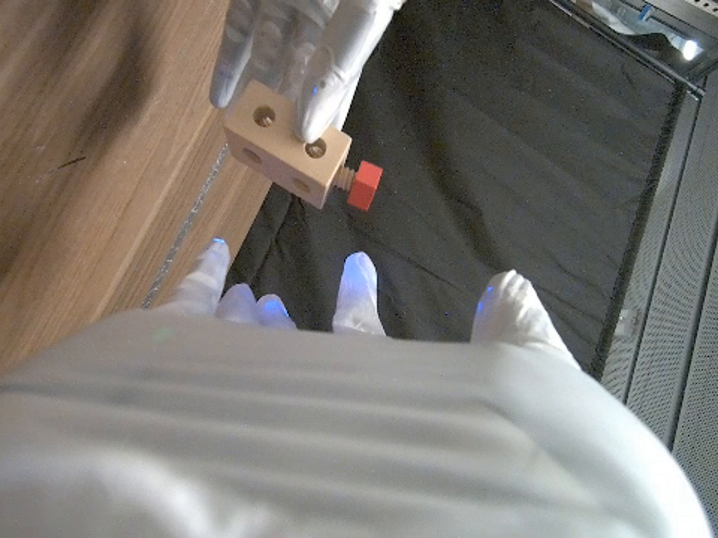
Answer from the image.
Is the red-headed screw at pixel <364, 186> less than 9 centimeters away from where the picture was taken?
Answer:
No.
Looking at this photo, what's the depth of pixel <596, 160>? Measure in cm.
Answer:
88.0
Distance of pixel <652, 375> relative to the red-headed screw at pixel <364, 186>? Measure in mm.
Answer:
1570
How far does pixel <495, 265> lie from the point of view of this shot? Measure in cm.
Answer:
77.5
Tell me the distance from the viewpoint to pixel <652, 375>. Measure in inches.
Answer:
50.8
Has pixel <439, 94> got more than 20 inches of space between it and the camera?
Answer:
Yes.
